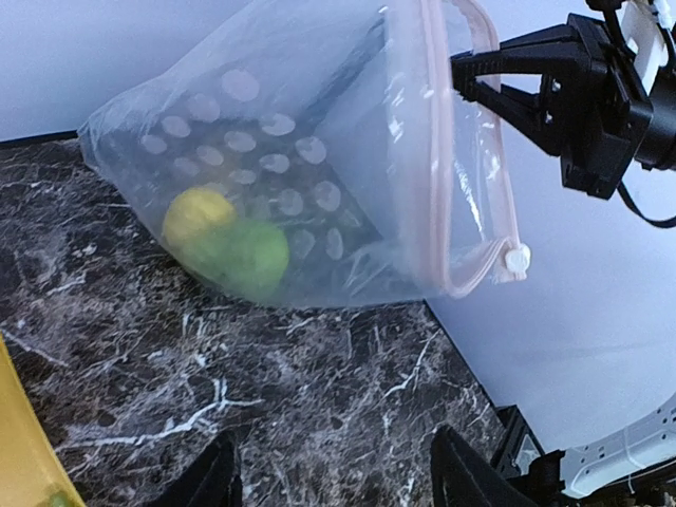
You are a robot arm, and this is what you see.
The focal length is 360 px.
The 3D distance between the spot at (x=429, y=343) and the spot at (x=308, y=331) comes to twenty-three centimetres.
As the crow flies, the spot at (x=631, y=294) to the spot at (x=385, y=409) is forty-four centimetres.
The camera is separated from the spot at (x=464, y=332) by sixty-six centimetres.
